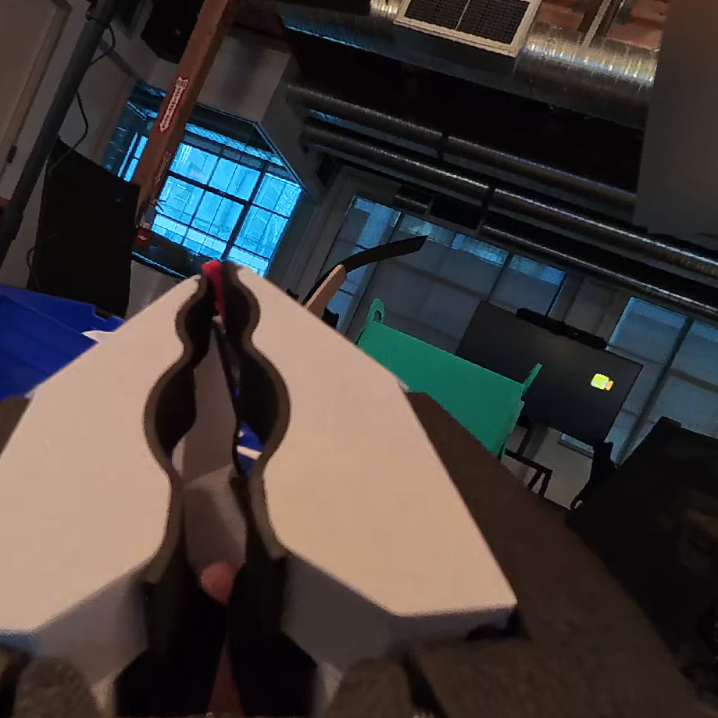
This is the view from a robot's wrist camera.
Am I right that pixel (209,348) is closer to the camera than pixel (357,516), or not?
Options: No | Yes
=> No
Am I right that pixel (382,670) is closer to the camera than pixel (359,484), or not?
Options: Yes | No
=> Yes
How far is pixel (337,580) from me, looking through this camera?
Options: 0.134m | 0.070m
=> 0.070m
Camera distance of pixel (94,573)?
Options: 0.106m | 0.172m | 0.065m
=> 0.065m
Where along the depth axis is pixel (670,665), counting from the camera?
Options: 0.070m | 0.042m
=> 0.070m
